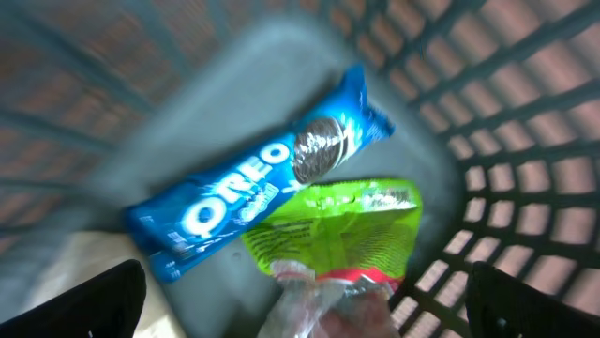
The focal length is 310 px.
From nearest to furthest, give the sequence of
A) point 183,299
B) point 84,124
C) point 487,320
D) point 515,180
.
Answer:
point 487,320
point 84,124
point 515,180
point 183,299

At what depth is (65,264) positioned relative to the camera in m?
0.197

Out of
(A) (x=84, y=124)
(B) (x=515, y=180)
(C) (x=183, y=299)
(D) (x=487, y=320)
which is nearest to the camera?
(D) (x=487, y=320)

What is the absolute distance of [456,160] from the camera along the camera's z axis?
245 mm

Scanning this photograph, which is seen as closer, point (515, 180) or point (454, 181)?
point (515, 180)

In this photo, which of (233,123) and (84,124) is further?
(233,123)

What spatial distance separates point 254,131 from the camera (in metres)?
0.248

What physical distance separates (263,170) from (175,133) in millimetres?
81

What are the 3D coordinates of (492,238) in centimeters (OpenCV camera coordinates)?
(13.2, 4.7, 20.9)

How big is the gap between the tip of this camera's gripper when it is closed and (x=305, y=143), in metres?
0.134

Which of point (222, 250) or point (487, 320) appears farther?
point (222, 250)

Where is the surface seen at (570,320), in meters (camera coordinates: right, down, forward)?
(0.054, 0.030, 0.060)

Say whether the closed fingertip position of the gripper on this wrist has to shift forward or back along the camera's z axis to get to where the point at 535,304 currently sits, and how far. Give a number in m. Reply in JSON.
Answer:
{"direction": "back", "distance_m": 0.029}

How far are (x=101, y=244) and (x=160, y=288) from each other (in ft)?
0.161

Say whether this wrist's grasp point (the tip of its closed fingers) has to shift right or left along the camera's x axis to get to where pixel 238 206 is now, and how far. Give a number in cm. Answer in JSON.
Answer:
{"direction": "left", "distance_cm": 4.3}

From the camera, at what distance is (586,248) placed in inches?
6.21

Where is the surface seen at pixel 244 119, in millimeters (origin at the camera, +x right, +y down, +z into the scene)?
(-47, -41, 249)

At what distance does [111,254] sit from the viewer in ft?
0.644

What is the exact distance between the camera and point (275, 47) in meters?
0.253

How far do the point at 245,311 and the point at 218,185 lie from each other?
111 mm

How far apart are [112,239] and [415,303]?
0.217 m

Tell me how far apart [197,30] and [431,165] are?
206 millimetres

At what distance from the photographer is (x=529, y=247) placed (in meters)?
0.184

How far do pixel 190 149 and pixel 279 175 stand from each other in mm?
78

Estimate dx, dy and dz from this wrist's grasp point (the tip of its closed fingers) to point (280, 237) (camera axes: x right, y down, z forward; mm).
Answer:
(-14, 15, 129)

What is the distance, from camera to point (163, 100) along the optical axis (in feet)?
0.730

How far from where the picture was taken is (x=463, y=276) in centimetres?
20.8
